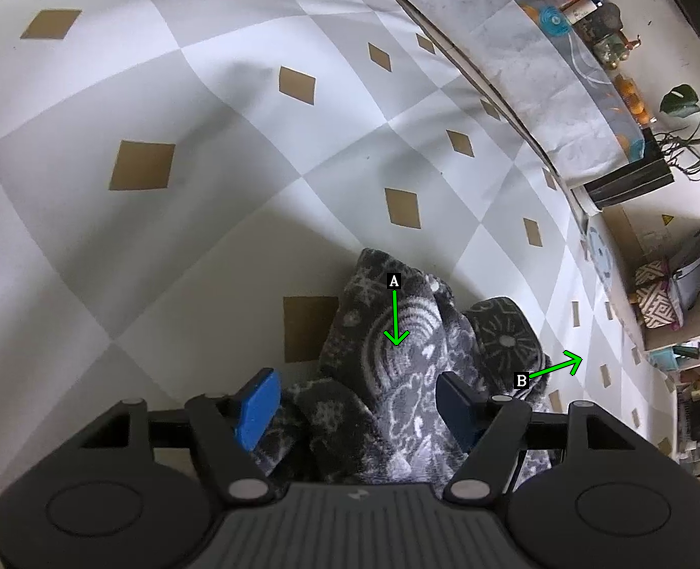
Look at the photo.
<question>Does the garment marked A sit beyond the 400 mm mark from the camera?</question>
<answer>no</answer>
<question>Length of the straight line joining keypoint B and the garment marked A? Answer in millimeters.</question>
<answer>around 481 mm</answer>
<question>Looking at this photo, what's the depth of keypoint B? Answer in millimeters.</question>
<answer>around 532 mm</answer>
